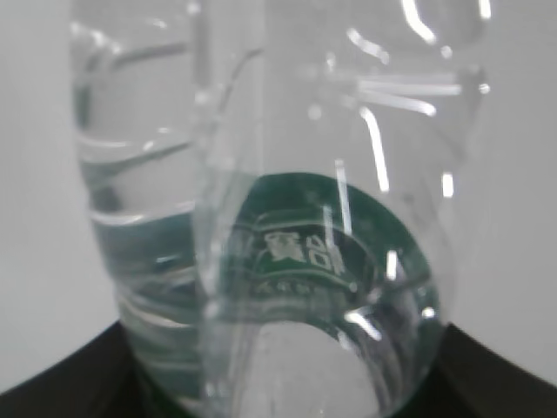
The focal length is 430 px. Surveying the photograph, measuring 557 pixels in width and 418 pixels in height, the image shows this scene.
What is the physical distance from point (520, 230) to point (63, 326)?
0.294 metres

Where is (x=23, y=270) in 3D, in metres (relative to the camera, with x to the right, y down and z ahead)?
(-0.167, 0.050, 0.279)

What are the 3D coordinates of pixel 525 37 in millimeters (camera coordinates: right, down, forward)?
(148, -94, 260)

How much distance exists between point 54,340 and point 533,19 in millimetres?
361

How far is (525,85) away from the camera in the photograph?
259mm

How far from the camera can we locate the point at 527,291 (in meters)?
0.260

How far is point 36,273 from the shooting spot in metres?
0.278

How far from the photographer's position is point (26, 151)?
0.274 meters

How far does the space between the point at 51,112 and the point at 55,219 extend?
6.8cm

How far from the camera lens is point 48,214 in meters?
0.277

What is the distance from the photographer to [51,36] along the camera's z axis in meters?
0.271

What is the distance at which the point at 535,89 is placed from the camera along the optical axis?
258 millimetres

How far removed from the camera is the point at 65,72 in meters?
0.272

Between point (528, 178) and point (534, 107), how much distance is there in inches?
1.68

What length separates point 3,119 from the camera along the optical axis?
0.274 meters

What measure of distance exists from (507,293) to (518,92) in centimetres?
12.2

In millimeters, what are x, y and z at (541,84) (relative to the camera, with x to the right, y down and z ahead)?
(156, -65, 257)

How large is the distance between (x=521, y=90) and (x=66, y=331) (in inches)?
12.68
